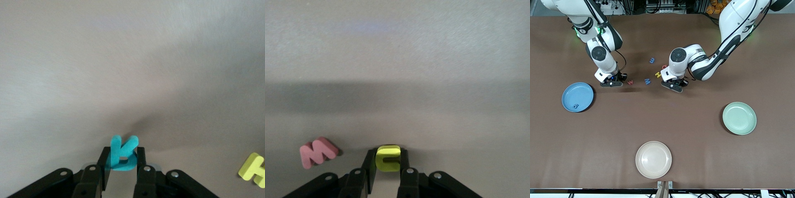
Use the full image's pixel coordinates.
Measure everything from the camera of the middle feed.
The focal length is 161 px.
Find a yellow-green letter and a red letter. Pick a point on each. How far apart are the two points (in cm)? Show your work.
Yellow-green letter: pixel (388, 158), depth ≈ 14.8 cm
Red letter: pixel (318, 152), depth ≈ 15.6 cm
Gap across the image ≈ 7.0 cm
Depth gap = 15.6 − 14.8 = 0.8 cm
Straight-line distance = √(gap across the image² + depth gap²) = √(7.0² + 0.8²) = 7.0 cm
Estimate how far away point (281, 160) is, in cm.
16.5
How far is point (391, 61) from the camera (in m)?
0.144
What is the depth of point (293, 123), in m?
0.157
